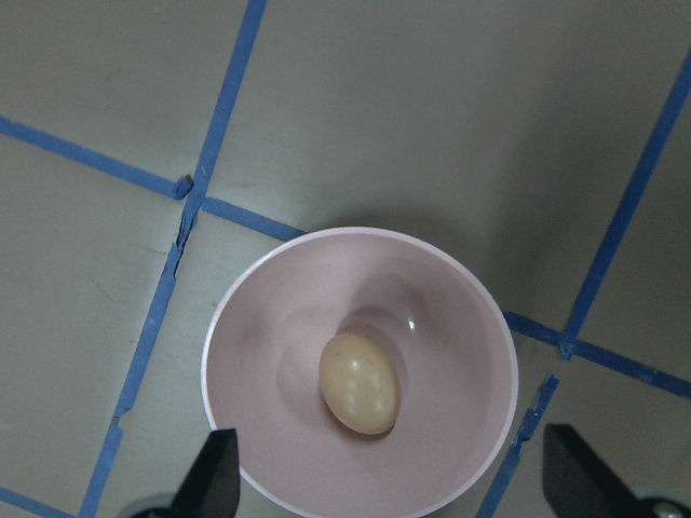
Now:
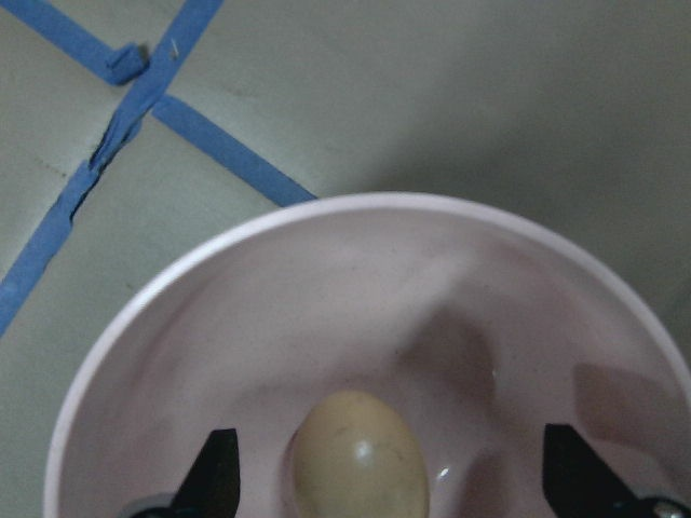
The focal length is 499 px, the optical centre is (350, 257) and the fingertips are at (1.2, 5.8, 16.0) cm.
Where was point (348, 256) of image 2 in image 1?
[323, 261]
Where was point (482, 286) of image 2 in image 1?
[394, 267]
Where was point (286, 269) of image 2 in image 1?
[291, 275]
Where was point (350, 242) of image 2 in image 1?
[320, 253]
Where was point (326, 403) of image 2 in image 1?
[330, 342]
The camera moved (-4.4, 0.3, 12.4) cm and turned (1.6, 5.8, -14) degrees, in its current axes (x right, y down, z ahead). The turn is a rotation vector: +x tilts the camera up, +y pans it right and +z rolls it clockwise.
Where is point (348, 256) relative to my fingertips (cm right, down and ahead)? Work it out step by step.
In image 1: (323, 261)
Lens distortion: small
Corrected for the turn = (323, 261) rotated by (-1.6, -5.8, 14) degrees = (270, 262)
Parallax in x = 270 − 348 = -78 px
Pixels from centre = 270 − 350 = -80 px
Depth = (focal length × move right − pixels from centre × move ahead) ÷ parallax = (499 × (-4.4) − (-80) × 12.4) ÷ (-78) = (-2195.6 − (-992)) ÷ (-78) = -1203.6 ÷ (-78) = 15.4 cm
Right of the camera = (x − centre x) × depth ÷ focal length = (348 − 350) × 15.4 ÷ 499 = -0.1 cm
Down from the camera = (y − centre y) × depth ÷ focal length = (256 − 257) × 15.4 ÷ 499 = 0.0 cm
From the fingertips = (right, down, depth) − fingertips = (-0.1, 0.0, 15.4) − (1.2, 5.8, 16.0) = (-1.3, -5.8, -0.6) cm
Between the fingers? no
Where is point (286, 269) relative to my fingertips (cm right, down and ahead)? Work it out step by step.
In image 1: (291, 275)
Lens distortion: small
Corrected for the turn = (291, 275) rotated by (-1.6, -5.8, 14) degrees = (235, 268)
Parallax in x = 235 − 286 = -51 px
Pixels from centre = 235 − 350 = -115 px
Depth = (focal length × move right − pixels from centre × move ahead) ÷ parallax = (499 × (-4.4) − (-115) × 12.4) ÷ (-51) = (-2195.6 − (-1426)) ÷ (-51) = -769.6 ÷ (-51) = 15.1 cm
Right of the camera = (x − centre x) × depth ÷ focal length = (286 − 350) × 15.1 ÷ 499 = -1.9 cm
Down from the camera = (y − centre y) × depth ÷ focal length = (269 − 257) × 15.1 ÷ 499 = 0.4 cm
From the fingertips = (right, down, depth) − fingertips = (-1.9, 0.4, 15.1) − (1.2, 5.8, 16.0) = (-3.1, -5.4, -0.9) cm
Between the fingers? no
